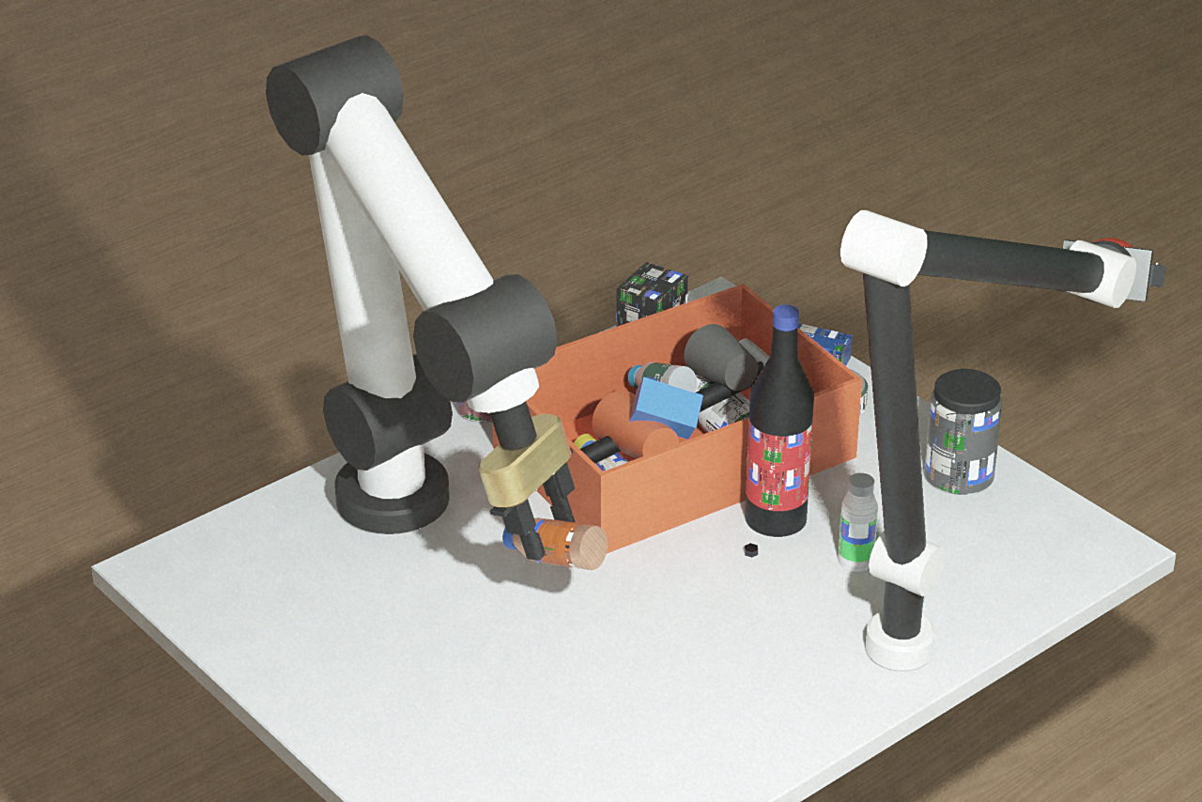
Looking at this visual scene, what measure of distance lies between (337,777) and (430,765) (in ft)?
0.331

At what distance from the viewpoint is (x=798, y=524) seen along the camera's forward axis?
312.0 cm

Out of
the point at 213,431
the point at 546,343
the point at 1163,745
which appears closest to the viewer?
the point at 546,343

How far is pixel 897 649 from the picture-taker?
2898 mm

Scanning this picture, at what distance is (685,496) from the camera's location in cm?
311.6

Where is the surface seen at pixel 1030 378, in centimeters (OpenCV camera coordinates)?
(75.7, -3.9, 453.6)

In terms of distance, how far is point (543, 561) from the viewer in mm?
2903

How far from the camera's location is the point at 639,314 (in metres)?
3.339

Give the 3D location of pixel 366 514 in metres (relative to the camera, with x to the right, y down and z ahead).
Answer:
(-0.283, 0.137, 3.106)

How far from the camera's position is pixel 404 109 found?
534.5cm

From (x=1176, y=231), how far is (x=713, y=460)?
6.935ft

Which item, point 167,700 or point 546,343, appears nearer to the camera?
point 546,343

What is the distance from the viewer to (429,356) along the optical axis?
2.783 m

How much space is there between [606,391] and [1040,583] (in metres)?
0.624

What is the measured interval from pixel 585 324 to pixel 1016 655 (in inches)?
72.84

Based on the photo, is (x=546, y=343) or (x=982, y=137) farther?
(x=982, y=137)

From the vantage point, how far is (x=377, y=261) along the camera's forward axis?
116.92 inches
